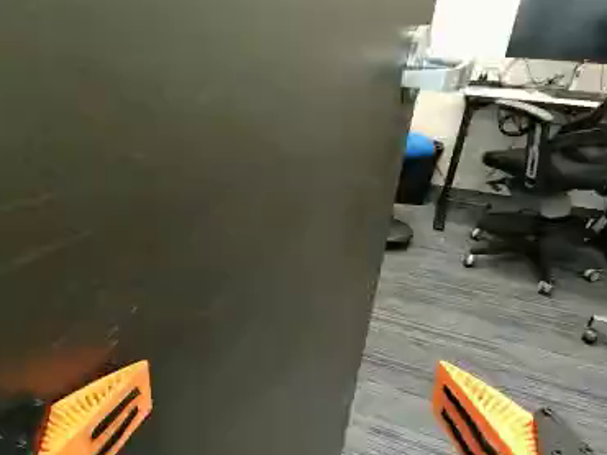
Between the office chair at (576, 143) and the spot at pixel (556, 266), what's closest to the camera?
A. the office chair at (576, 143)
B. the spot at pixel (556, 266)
A.
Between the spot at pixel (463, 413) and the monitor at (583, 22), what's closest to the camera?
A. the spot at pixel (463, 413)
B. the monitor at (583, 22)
A.
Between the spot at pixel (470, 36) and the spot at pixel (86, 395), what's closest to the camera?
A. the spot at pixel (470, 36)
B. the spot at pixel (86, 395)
B.
